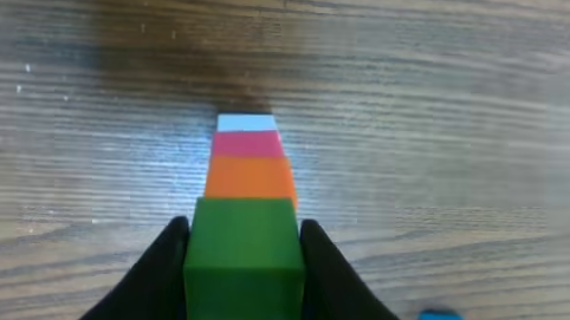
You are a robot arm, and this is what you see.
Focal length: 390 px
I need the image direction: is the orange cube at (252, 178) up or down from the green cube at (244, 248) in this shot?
up
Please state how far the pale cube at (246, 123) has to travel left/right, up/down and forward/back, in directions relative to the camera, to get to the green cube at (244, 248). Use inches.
left by 0.0 in, down by 1.1 in, back by 3.2 in
